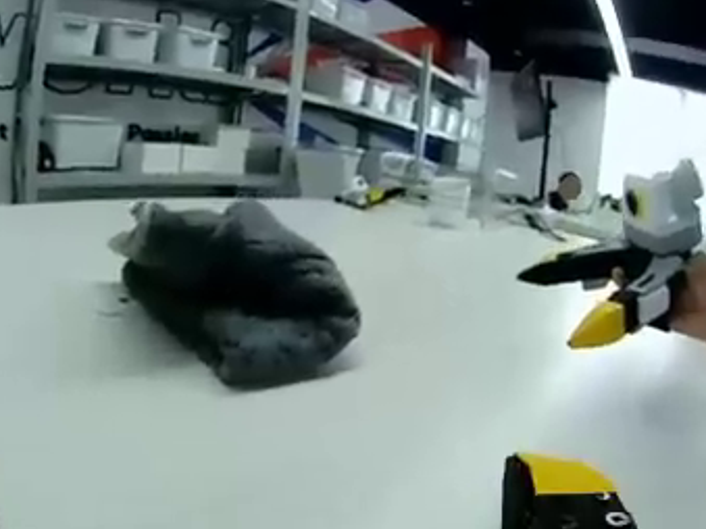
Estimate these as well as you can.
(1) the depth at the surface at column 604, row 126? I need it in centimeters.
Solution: I'd say 530.7cm.
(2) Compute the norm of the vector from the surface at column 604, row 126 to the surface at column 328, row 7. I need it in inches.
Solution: They're about 180.8in apart.
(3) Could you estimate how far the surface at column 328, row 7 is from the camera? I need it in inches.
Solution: The depth is 105.7in.
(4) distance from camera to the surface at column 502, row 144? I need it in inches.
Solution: Around 225.1in.
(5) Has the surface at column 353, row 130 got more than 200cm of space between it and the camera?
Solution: yes
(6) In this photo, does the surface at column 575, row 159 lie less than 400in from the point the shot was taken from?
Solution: yes
